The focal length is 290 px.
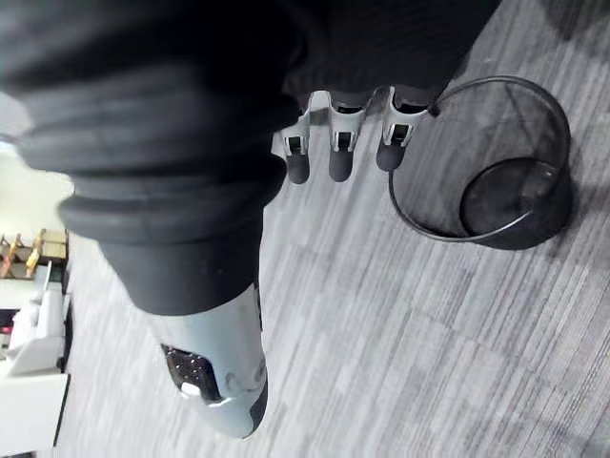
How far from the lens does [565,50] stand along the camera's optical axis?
0.501 metres

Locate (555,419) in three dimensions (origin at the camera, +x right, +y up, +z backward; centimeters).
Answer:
(39.7, -27.9, -43.9)

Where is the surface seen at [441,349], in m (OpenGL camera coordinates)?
(0.284, -0.219, -0.575)

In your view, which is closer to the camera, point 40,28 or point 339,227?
point 40,28

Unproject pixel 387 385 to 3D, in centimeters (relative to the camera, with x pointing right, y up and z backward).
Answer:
(19.7, -32.3, -64.2)

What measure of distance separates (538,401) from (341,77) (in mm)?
614

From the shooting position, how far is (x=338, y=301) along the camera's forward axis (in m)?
0.783

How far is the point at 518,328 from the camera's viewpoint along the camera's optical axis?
493 millimetres

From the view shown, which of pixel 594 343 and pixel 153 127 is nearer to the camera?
pixel 153 127

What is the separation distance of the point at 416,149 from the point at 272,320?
2.228 feet

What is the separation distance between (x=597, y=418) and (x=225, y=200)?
628 millimetres

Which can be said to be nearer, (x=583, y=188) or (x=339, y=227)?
(x=583, y=188)

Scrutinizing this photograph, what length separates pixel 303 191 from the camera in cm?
97.7

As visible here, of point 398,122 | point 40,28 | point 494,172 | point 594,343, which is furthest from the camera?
point 494,172

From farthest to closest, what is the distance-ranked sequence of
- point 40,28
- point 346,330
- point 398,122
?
point 346,330 > point 398,122 > point 40,28

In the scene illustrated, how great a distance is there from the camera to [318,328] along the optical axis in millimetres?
816

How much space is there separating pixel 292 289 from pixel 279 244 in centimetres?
17.6

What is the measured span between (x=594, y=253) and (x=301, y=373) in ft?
2.297

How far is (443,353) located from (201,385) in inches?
24.52

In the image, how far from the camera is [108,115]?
1.68 inches

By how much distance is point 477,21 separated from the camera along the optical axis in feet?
0.206

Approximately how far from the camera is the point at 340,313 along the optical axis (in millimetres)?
770

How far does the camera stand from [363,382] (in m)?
0.686
